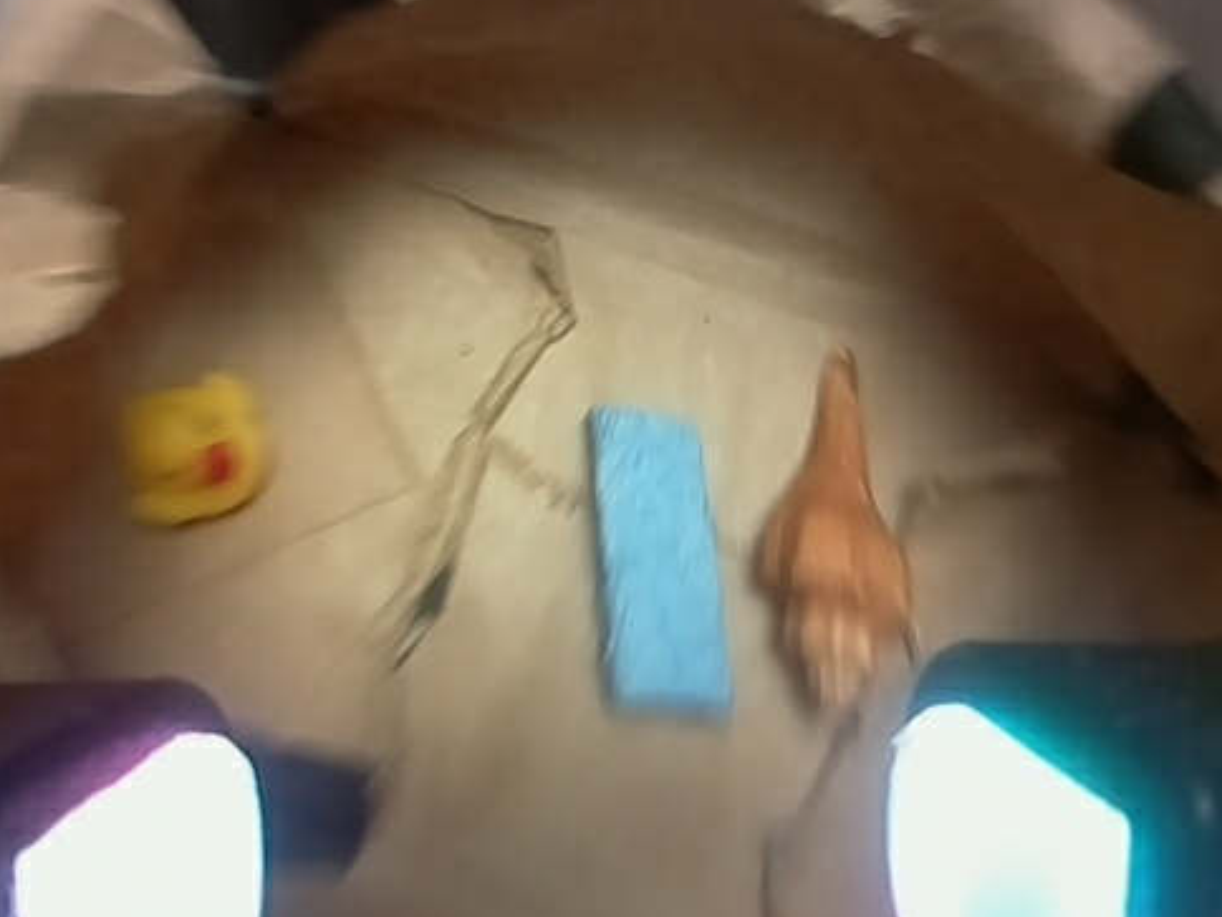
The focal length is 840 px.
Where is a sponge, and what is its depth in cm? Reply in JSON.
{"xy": [667, 665], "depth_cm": 18.7}
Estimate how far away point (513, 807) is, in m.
0.186
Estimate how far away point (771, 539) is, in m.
0.201
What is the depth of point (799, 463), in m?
0.209
